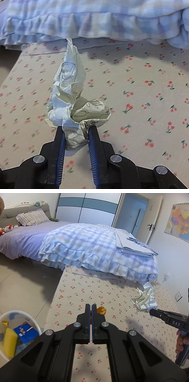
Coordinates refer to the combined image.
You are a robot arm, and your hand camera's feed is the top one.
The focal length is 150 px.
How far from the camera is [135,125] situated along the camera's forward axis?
0.222 m

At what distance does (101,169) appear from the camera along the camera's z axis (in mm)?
71

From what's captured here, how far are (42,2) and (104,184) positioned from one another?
438mm

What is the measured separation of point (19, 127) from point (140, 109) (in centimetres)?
22.2

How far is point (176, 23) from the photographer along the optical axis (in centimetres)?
22.0

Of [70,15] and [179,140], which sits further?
[70,15]

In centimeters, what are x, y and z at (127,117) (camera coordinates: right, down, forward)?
(5.3, 3.7, 23.3)

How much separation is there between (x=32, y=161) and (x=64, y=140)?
0.035 metres

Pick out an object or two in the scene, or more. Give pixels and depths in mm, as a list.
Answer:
- cherry-print mattress (185,116): 209 mm

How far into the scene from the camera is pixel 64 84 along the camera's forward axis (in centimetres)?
12.5

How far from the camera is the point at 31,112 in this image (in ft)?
0.905

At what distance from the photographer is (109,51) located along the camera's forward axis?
0.333 metres

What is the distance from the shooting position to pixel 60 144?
0.299 feet

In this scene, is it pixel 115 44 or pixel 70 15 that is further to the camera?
pixel 115 44

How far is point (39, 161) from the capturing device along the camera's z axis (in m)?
0.071

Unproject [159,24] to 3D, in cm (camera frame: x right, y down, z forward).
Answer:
(12.5, -12.9, 24.2)

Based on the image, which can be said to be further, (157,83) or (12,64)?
(12,64)

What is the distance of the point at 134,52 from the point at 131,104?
0.130m
